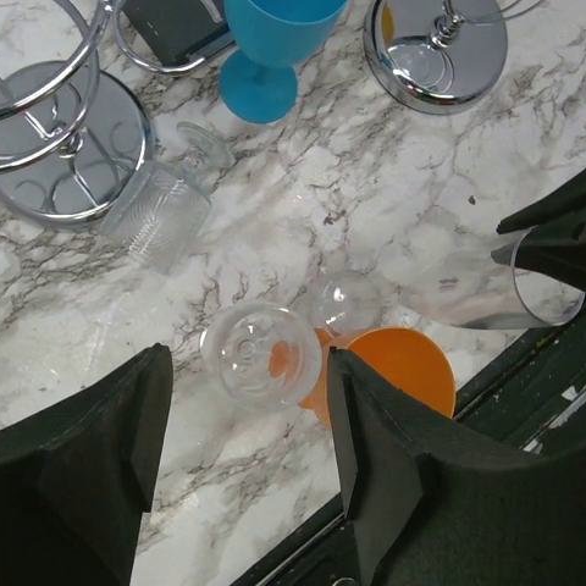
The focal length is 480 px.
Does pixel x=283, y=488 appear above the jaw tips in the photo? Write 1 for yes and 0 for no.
0
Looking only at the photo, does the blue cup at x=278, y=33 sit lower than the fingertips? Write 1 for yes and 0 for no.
0
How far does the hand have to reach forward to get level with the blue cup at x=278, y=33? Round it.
approximately 0.24 m
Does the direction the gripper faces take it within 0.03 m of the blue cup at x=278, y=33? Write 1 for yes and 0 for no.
1
